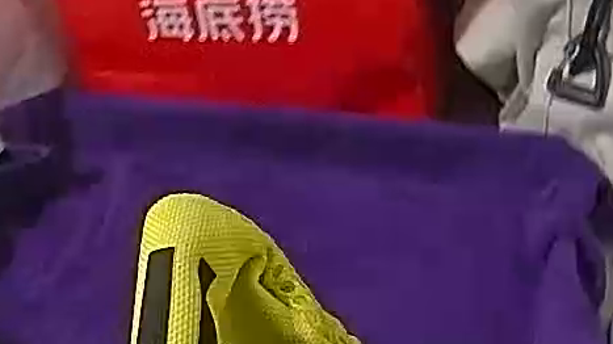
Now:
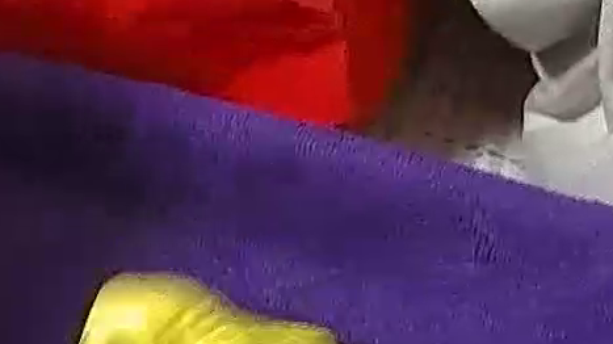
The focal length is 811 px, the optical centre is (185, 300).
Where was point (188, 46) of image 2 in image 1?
[356, 93]
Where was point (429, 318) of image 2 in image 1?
[468, 184]
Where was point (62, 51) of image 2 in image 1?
[296, 101]
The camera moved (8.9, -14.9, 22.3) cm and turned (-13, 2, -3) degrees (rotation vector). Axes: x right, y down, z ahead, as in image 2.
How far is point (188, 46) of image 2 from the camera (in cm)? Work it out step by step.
Match in image 1: (356, 93)
Lens distortion: too large to triangulate
Depth ≈ 18.4 cm
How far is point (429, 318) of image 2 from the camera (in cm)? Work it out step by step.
Match in image 1: (468, 184)
Lens distortion: too large to triangulate
Depth ≈ 16.8 cm
